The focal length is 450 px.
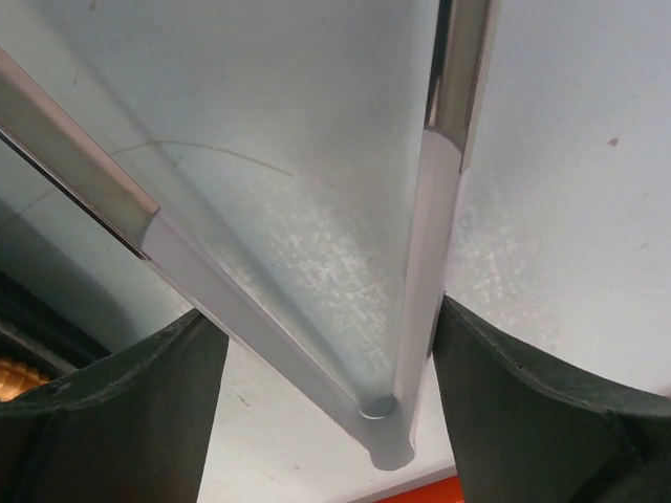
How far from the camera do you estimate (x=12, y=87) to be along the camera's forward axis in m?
0.10

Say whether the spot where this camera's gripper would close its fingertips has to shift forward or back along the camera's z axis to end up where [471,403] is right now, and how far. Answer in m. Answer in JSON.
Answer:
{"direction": "back", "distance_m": 0.044}

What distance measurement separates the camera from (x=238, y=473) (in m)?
0.23

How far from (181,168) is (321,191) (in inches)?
1.47

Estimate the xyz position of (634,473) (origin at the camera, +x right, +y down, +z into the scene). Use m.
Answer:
(0.036, 0.027, 0.054)

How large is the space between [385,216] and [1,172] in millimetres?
102

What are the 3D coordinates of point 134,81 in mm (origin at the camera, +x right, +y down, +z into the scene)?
(-46, -39, 102)

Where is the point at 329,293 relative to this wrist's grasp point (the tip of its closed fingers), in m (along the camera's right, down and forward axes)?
(0.000, -0.003, 0.003)

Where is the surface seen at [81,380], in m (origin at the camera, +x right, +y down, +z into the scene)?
(-0.045, 0.023, 0.079)

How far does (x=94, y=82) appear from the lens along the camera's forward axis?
10.1cm

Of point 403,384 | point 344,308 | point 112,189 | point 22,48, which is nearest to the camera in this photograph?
point 22,48

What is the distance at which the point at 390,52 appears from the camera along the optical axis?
0.343 feet

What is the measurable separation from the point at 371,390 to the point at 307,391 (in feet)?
0.10

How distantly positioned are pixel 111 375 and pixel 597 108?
0.431ft

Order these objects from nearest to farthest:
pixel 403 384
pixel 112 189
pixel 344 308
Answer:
pixel 112 189, pixel 344 308, pixel 403 384

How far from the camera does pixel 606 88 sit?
11.6 cm

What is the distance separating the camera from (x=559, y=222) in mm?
143

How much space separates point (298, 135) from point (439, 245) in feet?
0.19

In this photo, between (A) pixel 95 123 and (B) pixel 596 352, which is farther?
(B) pixel 596 352

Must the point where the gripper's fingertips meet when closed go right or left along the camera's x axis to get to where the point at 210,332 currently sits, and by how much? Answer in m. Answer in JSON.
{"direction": "left", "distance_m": 0.032}

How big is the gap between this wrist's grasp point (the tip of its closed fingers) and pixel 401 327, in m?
0.03

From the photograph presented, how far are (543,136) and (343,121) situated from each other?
5.6cm

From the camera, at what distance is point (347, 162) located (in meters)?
0.12

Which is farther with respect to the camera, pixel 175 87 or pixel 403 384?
pixel 403 384

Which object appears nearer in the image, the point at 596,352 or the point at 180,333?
the point at 180,333

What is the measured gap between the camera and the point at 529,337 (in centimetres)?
18.1

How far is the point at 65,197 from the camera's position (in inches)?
4.66
